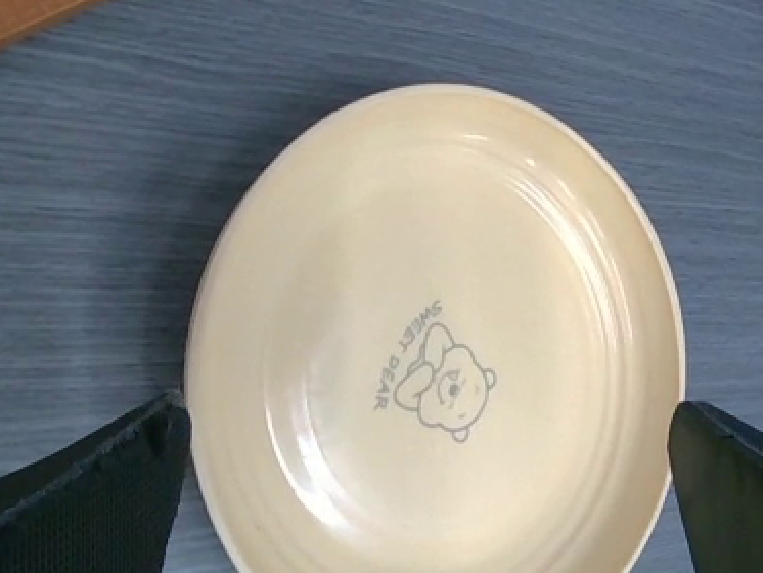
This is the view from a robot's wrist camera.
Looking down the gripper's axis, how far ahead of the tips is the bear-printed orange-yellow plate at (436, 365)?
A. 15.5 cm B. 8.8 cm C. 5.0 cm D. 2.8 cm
B

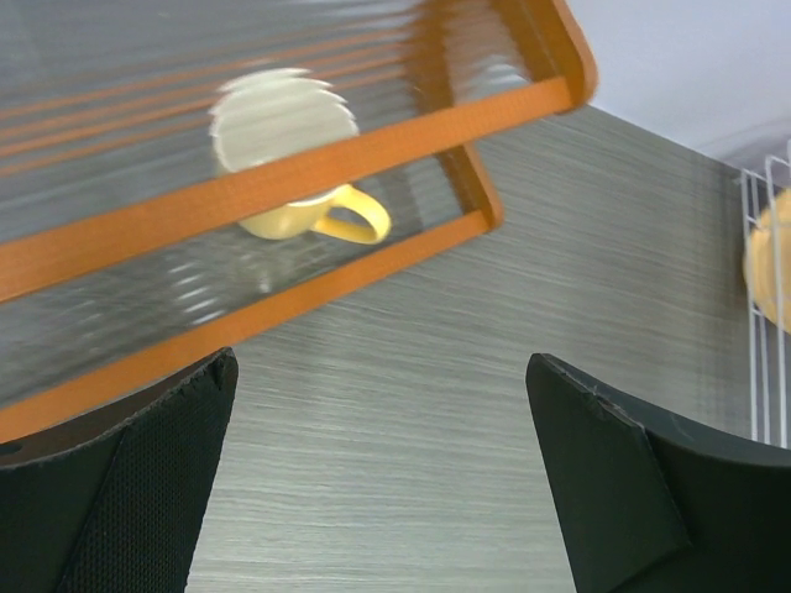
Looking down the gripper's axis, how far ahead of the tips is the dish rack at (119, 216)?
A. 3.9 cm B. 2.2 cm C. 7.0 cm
C

